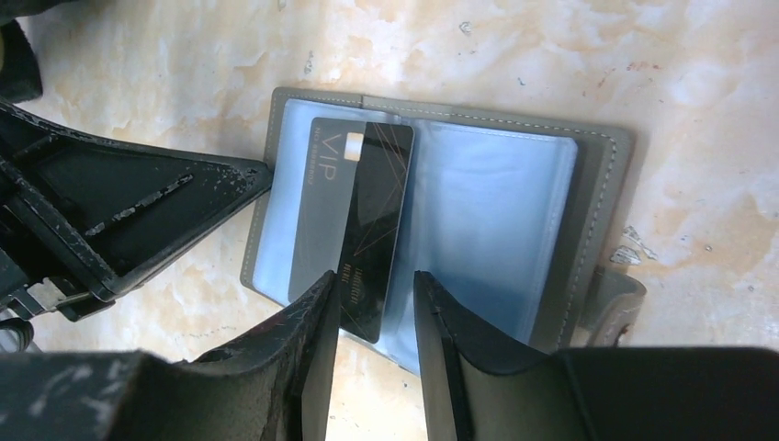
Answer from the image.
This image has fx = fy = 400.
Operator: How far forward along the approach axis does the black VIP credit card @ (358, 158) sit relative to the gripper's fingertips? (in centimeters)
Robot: approximately 4.4 cm
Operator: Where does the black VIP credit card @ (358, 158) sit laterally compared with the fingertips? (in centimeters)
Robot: left by 0.9 cm
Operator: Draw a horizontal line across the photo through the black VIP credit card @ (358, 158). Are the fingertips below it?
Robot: yes
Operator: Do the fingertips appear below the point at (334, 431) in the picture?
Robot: no
